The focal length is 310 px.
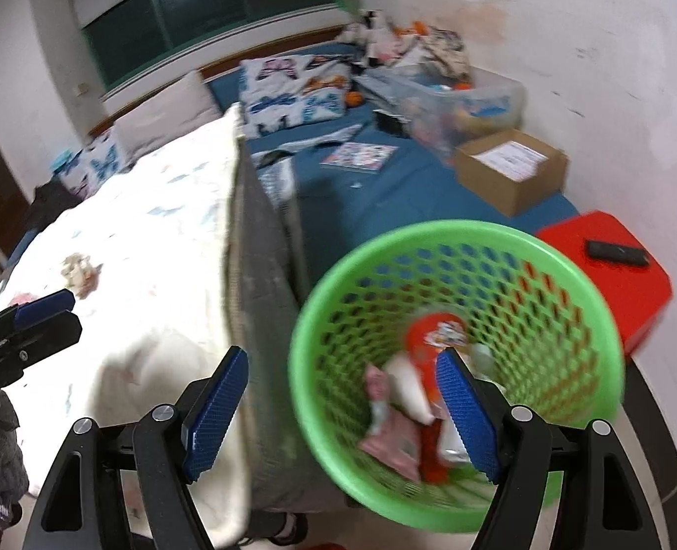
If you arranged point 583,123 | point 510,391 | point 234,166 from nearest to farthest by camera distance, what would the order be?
point 510,391 < point 234,166 < point 583,123

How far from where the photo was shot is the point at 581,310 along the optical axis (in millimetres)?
208

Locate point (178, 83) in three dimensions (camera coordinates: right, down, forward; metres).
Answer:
(-0.870, -1.030, 1.243)

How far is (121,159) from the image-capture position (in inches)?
53.56

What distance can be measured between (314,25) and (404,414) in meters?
2.494

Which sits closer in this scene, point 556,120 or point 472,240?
point 472,240

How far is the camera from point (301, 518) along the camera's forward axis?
516 mm

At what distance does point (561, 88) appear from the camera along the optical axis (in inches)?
20.45

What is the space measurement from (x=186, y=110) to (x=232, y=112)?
43.52 inches

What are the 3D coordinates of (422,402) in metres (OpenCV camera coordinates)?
(0.095, 0.144, 0.315)

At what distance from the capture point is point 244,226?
1.118ft

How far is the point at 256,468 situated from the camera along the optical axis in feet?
0.510

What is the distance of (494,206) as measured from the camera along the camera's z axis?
0.680 meters

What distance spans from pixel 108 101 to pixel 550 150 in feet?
9.511

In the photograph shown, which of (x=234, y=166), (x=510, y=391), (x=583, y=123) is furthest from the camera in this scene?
(x=583, y=123)

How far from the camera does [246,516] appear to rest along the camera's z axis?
0.133m

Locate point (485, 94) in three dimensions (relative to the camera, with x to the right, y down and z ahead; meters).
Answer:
(0.396, -0.488, 0.651)

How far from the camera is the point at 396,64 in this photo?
3.442ft

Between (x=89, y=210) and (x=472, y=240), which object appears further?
(x=89, y=210)

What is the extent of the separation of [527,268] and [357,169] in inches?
28.97

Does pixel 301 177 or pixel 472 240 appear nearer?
pixel 472 240

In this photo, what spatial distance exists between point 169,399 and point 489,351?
0.370 m

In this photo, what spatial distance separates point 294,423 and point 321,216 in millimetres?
628
